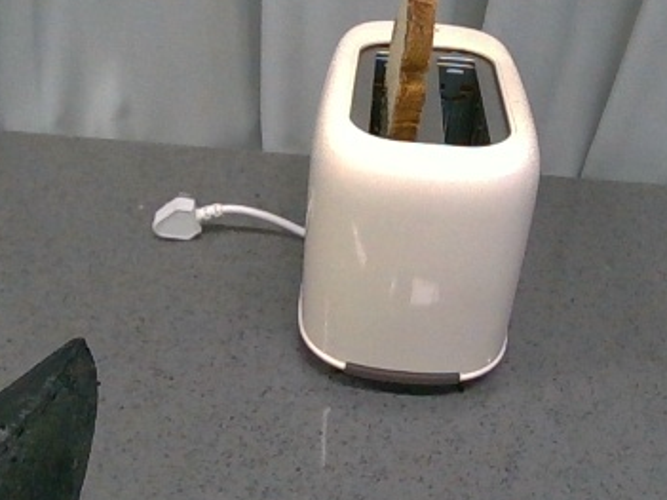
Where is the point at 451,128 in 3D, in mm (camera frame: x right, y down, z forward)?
(84, -86, 536)

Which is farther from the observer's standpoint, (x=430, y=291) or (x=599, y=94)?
(x=599, y=94)

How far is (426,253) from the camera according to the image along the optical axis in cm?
41.7

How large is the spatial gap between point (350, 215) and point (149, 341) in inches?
7.12

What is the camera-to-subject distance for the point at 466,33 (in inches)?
21.08

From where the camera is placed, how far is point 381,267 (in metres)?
0.425

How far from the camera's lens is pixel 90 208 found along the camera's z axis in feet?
2.084

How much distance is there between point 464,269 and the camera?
42.3cm

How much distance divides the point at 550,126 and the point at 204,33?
32.7 cm

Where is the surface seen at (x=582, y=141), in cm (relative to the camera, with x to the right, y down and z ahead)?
(23.3, -10.2, 70.5)

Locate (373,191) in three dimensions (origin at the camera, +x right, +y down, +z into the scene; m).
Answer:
(0.021, -0.031, 0.402)

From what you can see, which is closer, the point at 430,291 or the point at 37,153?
the point at 430,291

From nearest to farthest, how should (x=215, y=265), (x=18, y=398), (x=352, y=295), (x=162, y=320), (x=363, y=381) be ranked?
1. (x=18, y=398)
2. (x=352, y=295)
3. (x=363, y=381)
4. (x=162, y=320)
5. (x=215, y=265)

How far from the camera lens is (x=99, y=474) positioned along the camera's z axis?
0.421 m

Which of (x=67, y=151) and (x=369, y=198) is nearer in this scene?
(x=369, y=198)

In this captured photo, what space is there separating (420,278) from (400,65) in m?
0.117

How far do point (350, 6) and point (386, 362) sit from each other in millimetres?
333

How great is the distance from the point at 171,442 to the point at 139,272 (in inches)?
6.53

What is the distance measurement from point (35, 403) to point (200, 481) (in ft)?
1.164

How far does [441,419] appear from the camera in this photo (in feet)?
1.525

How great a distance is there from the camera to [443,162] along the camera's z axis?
394 millimetres

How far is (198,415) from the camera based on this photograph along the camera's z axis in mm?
458

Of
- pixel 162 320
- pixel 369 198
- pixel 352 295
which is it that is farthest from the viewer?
pixel 162 320
